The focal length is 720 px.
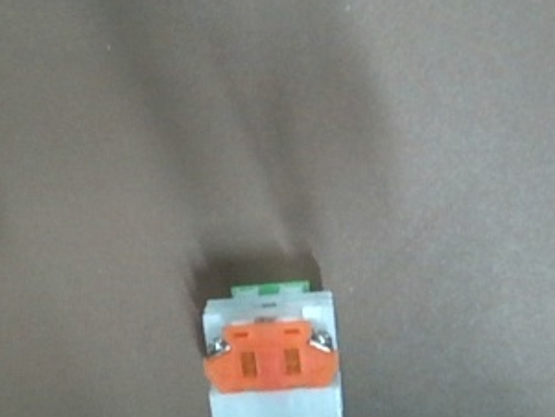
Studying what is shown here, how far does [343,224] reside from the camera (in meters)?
0.213

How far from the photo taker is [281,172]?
20.9cm

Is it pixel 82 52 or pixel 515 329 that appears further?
pixel 515 329

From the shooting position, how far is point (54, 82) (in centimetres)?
20.2

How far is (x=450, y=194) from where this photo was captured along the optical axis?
0.209 metres

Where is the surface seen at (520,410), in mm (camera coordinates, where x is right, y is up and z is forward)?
(76, -63, 228)

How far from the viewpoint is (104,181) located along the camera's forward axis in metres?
0.211

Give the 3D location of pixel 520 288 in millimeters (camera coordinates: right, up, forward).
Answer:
(72, -24, 217)

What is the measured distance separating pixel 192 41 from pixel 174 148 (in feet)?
0.102

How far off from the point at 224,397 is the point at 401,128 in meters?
0.090

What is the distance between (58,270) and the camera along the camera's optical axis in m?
0.219

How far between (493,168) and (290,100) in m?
0.061

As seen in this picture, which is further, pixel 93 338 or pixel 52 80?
pixel 93 338

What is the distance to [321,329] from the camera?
0.650ft

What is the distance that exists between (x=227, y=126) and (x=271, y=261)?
0.141 feet

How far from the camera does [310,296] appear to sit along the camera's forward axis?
0.677ft

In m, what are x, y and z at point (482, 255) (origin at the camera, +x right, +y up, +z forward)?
(0.060, -0.014, 0.214)

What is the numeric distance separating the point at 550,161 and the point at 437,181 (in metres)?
0.032

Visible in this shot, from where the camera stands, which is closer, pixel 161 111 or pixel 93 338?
pixel 161 111

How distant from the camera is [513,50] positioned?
0.197 meters

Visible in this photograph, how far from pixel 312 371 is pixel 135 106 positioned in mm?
89
